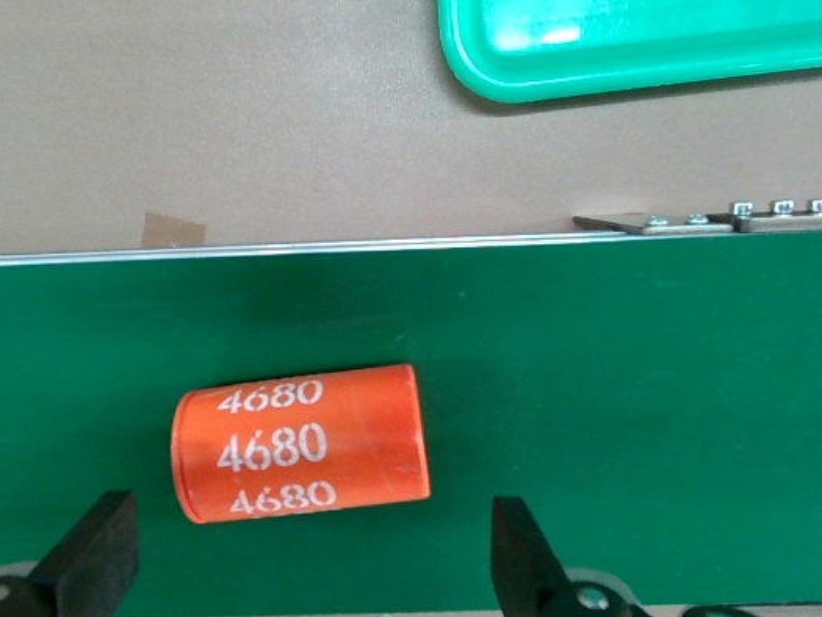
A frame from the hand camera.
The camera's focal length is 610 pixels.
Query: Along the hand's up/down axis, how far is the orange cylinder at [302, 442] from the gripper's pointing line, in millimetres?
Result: 7 millimeters up
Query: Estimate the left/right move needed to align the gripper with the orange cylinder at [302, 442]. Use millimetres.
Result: 7 millimeters left
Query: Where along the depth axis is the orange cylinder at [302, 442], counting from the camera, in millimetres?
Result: 194 millimeters
